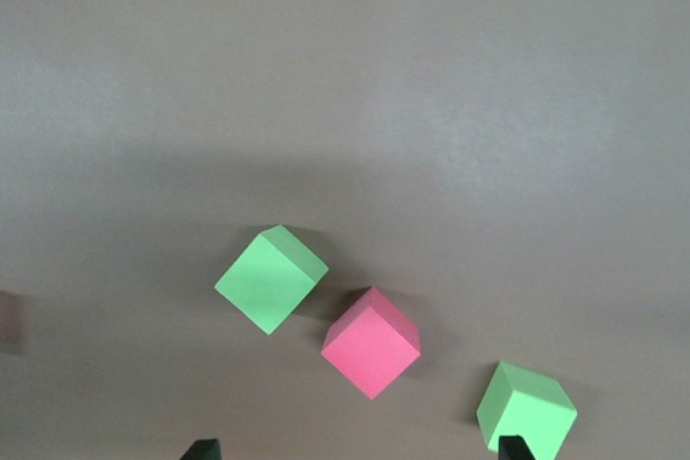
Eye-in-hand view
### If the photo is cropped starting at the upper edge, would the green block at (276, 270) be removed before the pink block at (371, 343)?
yes

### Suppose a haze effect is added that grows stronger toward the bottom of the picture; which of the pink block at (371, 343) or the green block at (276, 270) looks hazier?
the pink block

